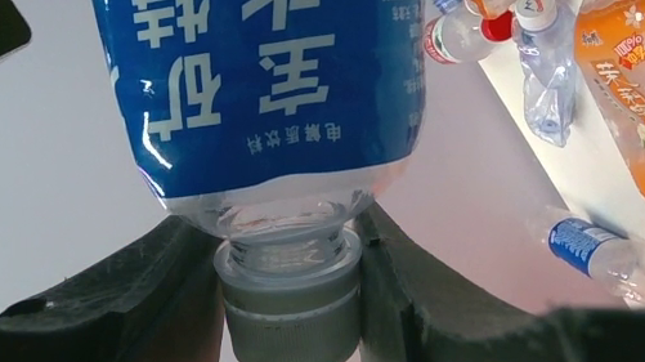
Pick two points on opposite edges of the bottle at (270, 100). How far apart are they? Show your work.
Actual span ~ 5.0 cm
Edge pixels: (119, 102), (424, 98)
Span in pixels = sqrt((424 - 119)**2 + (102 - 98)**2) = 305 px
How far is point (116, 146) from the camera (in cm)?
77.9
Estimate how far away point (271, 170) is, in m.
0.09
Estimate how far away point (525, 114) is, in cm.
58.4
